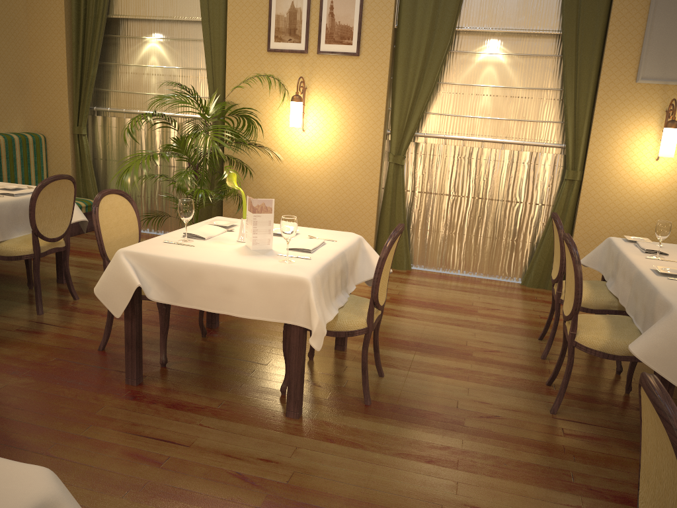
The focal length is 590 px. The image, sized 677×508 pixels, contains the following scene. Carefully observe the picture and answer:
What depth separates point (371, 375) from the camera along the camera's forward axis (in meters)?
3.47

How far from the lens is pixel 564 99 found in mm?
5174

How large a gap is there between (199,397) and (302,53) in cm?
373

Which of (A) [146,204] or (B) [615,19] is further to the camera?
(A) [146,204]

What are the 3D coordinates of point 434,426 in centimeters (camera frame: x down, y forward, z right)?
(87, 295, 48)

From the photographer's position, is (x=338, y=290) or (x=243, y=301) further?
(x=338, y=290)

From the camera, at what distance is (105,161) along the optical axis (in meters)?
6.67

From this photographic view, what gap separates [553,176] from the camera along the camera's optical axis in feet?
17.9

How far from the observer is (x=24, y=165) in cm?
632

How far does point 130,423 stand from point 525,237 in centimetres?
410

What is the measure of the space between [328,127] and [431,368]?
2933 millimetres

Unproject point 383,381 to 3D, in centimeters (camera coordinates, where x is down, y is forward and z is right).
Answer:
(74, 340, 26)

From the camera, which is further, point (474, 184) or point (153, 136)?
point (153, 136)

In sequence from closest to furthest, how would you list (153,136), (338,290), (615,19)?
(338,290) → (615,19) → (153,136)

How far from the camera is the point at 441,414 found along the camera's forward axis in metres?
3.08

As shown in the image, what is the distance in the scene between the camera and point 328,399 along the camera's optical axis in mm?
3144

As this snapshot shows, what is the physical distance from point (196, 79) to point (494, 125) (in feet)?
10.3

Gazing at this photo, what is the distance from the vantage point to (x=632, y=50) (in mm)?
4913

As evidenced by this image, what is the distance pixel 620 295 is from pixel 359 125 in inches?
117

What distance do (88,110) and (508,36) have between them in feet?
14.6

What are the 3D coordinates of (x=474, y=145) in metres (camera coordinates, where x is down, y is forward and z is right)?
(-1.04, 5.63, 1.30)

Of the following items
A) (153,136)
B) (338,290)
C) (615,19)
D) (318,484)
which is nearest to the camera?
(318,484)

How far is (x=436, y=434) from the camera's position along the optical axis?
2874mm
